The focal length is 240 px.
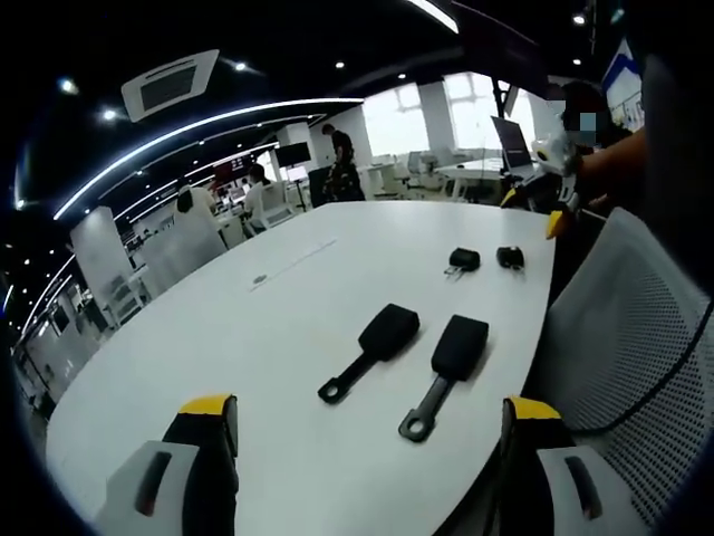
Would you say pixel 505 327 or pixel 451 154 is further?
pixel 451 154

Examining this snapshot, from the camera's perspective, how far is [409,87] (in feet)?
11.46

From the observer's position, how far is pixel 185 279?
783 mm

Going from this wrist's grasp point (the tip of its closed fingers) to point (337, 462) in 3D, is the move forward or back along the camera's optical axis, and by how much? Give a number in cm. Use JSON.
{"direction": "forward", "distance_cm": 6.3}

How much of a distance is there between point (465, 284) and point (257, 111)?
5810mm

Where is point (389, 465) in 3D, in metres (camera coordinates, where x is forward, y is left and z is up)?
(0.169, -0.020, -0.165)

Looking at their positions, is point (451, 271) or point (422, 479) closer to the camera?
point (422, 479)

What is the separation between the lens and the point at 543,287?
0.31 metres

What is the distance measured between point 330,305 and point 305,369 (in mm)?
139

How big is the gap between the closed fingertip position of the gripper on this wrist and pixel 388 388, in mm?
145

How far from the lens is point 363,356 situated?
0.28 m

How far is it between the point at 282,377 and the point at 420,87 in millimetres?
5165

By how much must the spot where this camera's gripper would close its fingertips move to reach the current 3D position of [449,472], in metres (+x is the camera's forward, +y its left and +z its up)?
(0.033, -0.067, -0.106)

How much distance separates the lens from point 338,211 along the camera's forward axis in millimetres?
1017

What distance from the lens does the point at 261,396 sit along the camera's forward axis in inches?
10.29

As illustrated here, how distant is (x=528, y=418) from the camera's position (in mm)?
69

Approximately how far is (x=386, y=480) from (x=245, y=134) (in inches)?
276.58

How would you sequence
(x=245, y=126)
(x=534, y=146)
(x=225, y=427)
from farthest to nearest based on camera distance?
(x=245, y=126) → (x=534, y=146) → (x=225, y=427)

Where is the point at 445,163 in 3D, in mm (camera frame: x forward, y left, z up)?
(3707, -1406, 2177)

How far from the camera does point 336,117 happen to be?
4.94 meters

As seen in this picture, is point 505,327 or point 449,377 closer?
point 449,377

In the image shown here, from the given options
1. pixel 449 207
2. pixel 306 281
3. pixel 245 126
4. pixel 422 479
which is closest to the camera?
pixel 422 479

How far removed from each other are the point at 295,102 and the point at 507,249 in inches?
216.41

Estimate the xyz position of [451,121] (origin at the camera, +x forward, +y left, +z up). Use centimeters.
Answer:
(336.0, -152.0, 296.9)

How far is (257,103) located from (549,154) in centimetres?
534.1

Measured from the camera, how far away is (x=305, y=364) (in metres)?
0.30

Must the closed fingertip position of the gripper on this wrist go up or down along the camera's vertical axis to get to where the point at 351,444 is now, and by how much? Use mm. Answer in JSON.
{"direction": "down", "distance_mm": 100}
